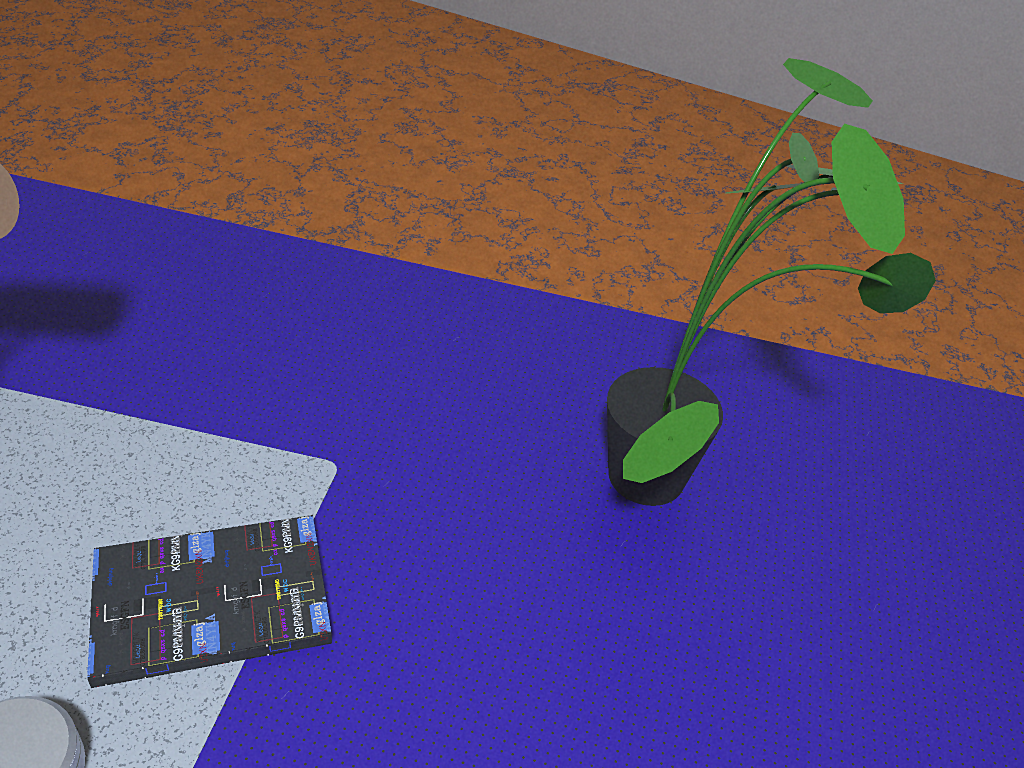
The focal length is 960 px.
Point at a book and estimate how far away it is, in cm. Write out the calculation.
Position in the image: (205, 600)
Opposite edges: (90, 618), (322, 582)
Size in the image = √((322 - 90)² + (618 - 582)²) = 235 px
Physical size ≈ 17.3 cm
Distance from the camera = focal length × physical size / size in the image = 960 × 17.3 / 235 = 70.7 cm
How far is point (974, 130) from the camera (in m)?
3.157
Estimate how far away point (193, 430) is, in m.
0.889
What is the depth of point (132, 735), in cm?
66.9
